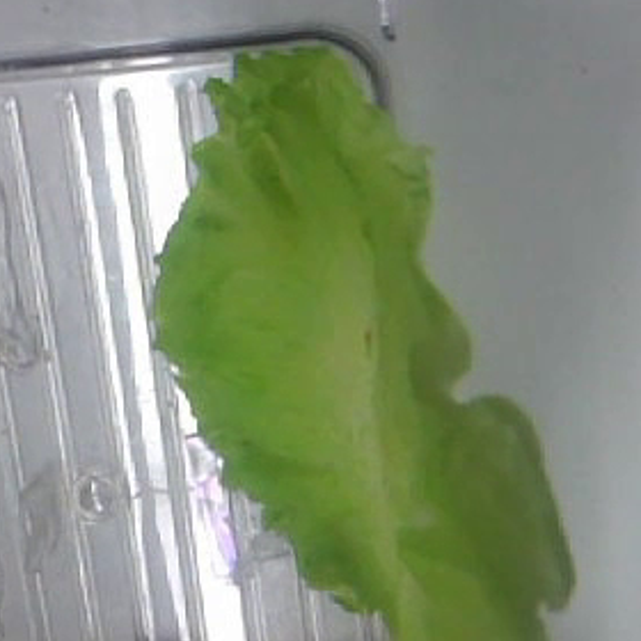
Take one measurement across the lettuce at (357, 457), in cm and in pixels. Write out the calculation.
Real size ≈ 5.1 cm
Edges: (251, 499), (509, 398)
Apparent size = √((509 − 251)² + (499 − 398)²) = 277 px
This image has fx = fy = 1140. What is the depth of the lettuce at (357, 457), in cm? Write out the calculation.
Distance = focal length × real size ÷ apparent size = 1140 × 5.1 ÷ 277 = 21.0 cm
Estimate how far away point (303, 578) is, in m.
0.22
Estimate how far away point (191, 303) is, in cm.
20.3
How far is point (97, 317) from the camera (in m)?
0.21
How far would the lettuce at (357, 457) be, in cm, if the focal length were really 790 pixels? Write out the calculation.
Distance = focal length × real size ÷ apparent size = 790 × 5.1 ÷ 277 = 14.5 cm
